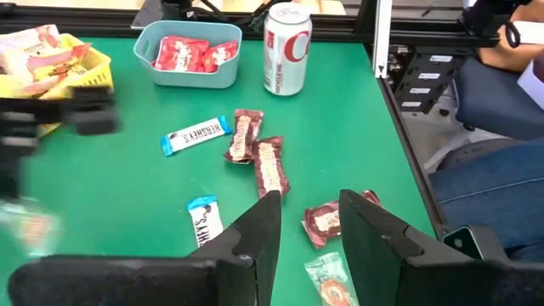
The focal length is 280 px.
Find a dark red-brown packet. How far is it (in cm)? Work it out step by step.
Location: (239, 154)
Edge pixels: (233, 133), (256, 139)
Span in pixels = sqrt((256 - 233)^2 + (139 - 133)^2) = 24 px
True span ≈ 3.0 cm
Distance from the camera = focal length * true span / span in pixels = 280 * 3.0 / 24 = 35.0 cm
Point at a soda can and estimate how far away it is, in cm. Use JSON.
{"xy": [287, 24], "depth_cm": 35.0}
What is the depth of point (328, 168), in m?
0.366
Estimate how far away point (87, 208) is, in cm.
31.6
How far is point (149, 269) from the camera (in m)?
0.035
